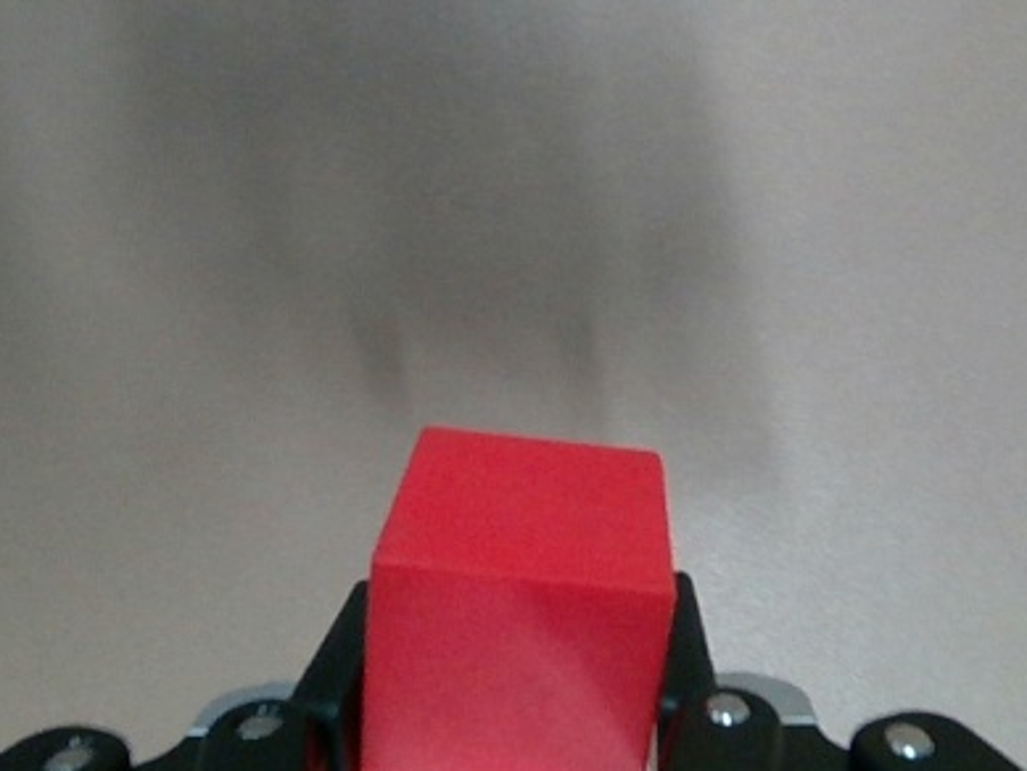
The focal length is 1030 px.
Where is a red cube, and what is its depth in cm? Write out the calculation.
Location: (524, 563)
Endpoints: (370, 609), (666, 641)
Size in pixels = √((666 − 370)² + (641 − 609)²) = 298 px
True size ≈ 3.5 cm
Depth = focal length × true size / size in pixels = 1030 × 3.5 / 298 = 12.1 cm
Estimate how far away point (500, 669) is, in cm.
12.0
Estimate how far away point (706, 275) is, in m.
0.230
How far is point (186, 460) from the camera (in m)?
0.231
